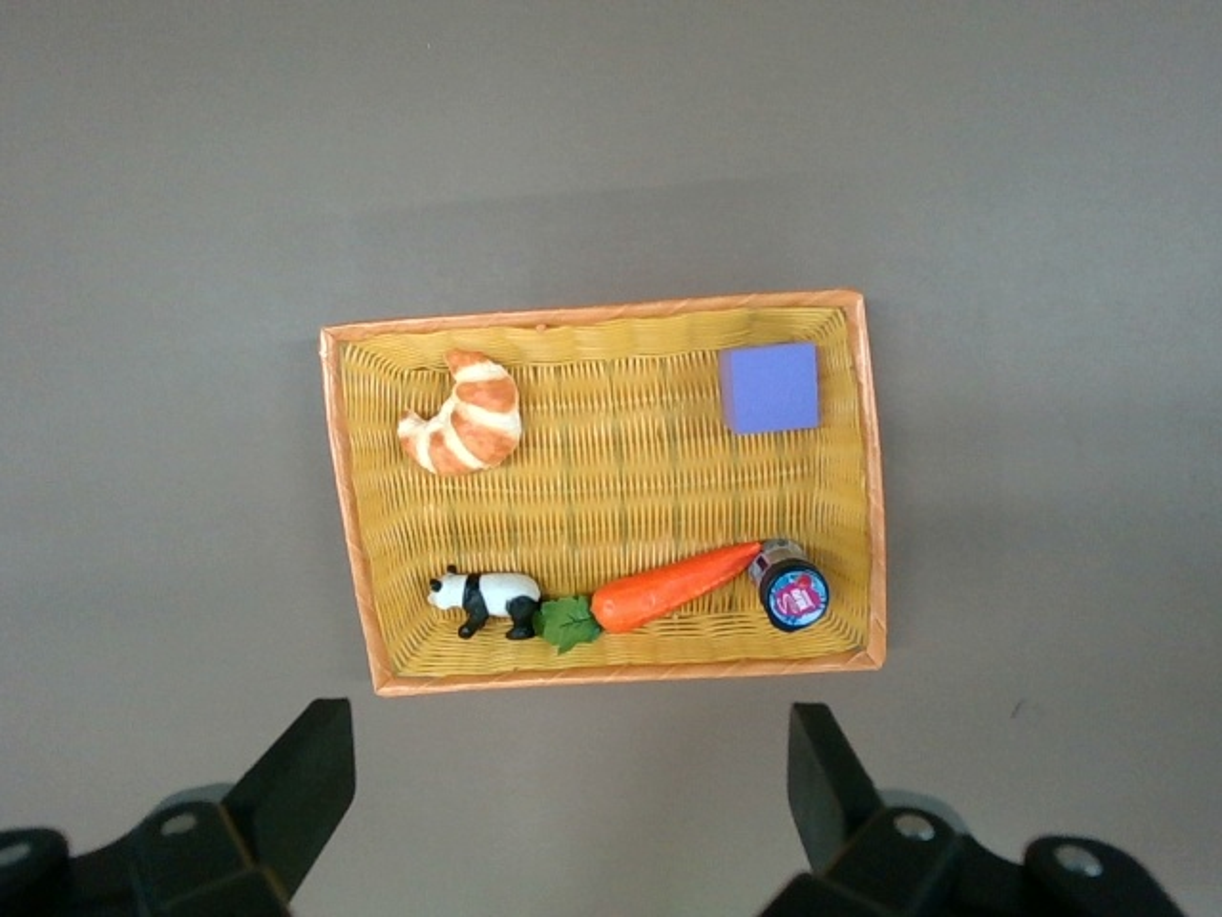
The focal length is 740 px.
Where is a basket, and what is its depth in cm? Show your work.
Pixel: (631, 478)
Endpoints: (343, 512), (880, 476)
Apparent size = sqrt((880 - 343)^2 + (512 - 476)^2) = 538 px
True size: about 39.8 cm
Distance = focal length * true size / apparent size = 740 * 39.8 / 538 = 54.7 cm
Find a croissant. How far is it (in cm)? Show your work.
Pixel: (472, 434)
Endpoints: (430, 470), (504, 368)
Apparent size = sqrt((504 - 430)^2 + (470 - 368)^2) = 126 px
True size: about 9.7 cm
Distance = focal length * true size / apparent size = 740 * 9.7 / 126 = 57.0 cm
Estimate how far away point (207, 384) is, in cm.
60.7
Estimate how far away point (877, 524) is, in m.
0.54
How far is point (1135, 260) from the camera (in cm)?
57.9
